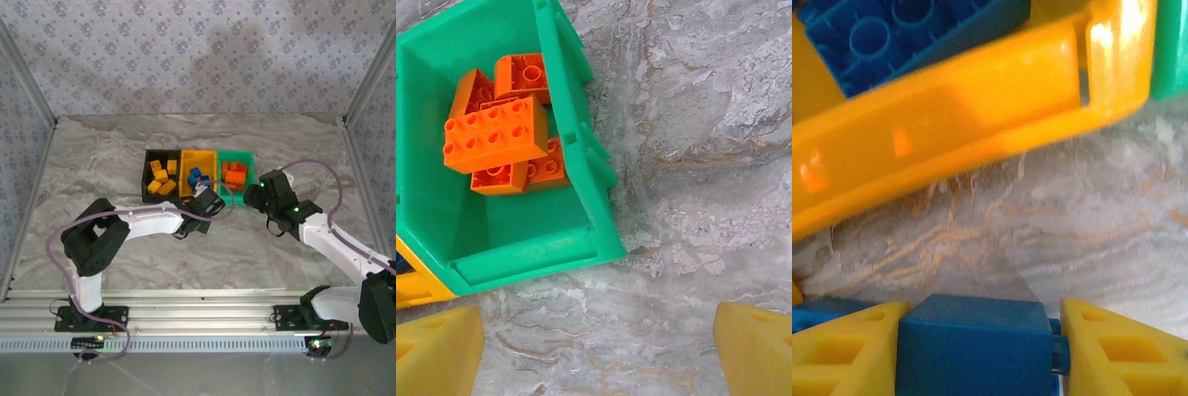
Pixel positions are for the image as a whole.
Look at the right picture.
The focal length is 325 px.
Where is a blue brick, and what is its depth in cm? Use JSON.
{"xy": [972, 350], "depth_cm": 7.6}
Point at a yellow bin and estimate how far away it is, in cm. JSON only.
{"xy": [956, 107], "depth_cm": 7.5}
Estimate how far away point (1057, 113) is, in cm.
7.8
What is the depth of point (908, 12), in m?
0.098
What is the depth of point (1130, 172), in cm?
10.7
